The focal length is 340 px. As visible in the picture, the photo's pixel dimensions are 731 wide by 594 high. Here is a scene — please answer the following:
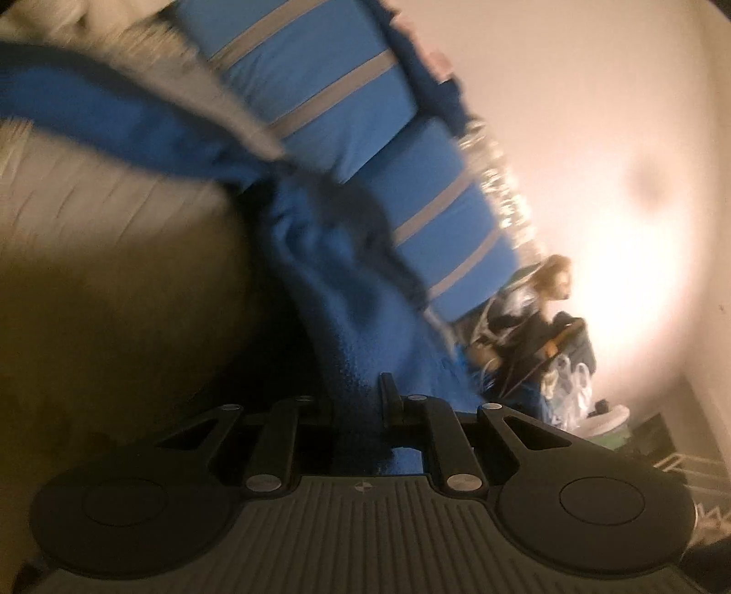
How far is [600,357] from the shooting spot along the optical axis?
167.7cm

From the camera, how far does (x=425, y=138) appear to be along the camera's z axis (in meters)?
0.72

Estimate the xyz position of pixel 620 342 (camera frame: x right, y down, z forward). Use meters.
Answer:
(1.535, 0.229, 1.624)

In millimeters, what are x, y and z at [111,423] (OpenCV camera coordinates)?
(-160, 74, 158)

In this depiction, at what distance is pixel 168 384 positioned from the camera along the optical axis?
212mm

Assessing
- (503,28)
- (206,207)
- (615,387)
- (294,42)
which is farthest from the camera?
(615,387)

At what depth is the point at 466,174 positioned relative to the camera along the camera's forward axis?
0.81 m

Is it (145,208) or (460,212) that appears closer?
(145,208)

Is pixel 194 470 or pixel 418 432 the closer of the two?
pixel 194 470

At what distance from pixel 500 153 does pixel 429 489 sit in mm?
1017

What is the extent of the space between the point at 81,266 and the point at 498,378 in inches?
40.43

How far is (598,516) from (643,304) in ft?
6.78

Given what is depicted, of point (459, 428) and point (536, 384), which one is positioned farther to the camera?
point (536, 384)

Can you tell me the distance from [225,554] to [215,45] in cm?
69.9

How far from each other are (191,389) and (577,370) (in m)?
1.39

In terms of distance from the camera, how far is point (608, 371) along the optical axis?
70.02 inches

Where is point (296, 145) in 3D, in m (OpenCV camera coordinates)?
(-0.144, -0.326, 0.636)

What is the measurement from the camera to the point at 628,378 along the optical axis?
1.89 meters

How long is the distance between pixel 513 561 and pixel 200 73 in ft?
2.27

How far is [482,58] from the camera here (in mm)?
812

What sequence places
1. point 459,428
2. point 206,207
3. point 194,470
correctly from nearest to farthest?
point 194,470
point 459,428
point 206,207

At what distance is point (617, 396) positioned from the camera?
2.01 m

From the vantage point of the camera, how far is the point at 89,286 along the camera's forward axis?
18.3cm
